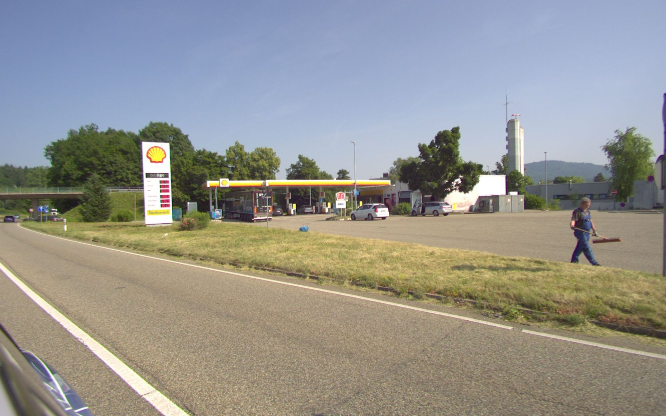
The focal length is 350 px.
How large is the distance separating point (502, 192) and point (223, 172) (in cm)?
5378

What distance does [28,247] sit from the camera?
47.8ft

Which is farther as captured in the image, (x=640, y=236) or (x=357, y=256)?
(x=640, y=236)

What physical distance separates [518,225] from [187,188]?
68.6 meters

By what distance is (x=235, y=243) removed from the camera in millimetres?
12576

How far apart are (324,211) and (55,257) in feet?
160

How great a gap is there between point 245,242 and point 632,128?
80960mm

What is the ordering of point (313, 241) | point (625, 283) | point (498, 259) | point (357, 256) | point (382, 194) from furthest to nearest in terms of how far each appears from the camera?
point (382, 194), point (313, 241), point (357, 256), point (498, 259), point (625, 283)

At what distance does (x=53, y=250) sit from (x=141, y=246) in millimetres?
3045

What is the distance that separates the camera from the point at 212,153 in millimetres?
72587

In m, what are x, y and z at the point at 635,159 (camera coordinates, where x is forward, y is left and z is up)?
(62.85, -55.82, 8.26)

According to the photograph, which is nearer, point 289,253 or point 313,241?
point 289,253

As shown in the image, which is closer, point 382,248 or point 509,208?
point 382,248

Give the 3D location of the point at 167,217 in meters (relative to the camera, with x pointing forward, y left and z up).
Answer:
(29.40, 13.61, -0.89)

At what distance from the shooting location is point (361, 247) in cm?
1034

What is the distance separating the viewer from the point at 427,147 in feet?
126

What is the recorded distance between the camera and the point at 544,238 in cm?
1345

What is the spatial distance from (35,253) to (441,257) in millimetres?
13825

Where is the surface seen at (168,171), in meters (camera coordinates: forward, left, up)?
(29.39, 13.57, 2.89)

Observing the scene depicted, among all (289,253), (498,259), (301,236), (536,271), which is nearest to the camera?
(536,271)

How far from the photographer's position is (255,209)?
43.3 meters

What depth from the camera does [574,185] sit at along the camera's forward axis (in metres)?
77.4

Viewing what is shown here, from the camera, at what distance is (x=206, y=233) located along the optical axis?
659 inches
